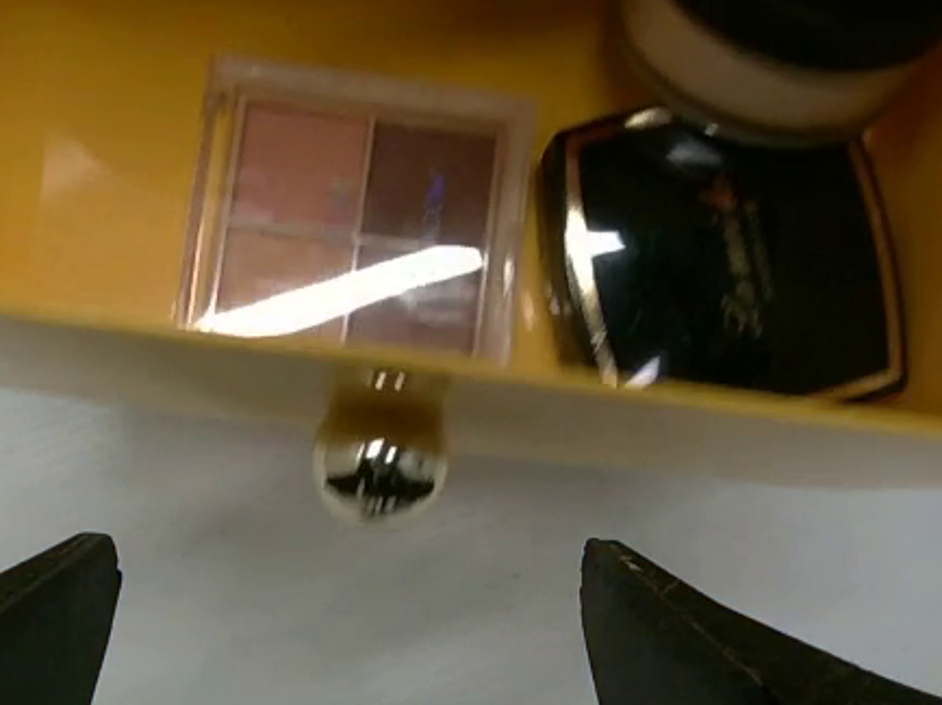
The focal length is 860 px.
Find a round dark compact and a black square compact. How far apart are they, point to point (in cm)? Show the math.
Round dark compact: at (778, 40), depth ≈ 15.1 cm
Black square compact: at (710, 259), depth ≈ 16.9 cm
Gap in the image plane ≈ 3.6 cm
Depth gap = 16.9 - 15.1 = 1.8 cm
Straight-line distance = √(gap in the image plane² + depth gap²) = √(3.6² + 1.8²) = 4.0 cm
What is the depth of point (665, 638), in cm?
10.5
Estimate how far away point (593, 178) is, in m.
0.171
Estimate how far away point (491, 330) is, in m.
0.175
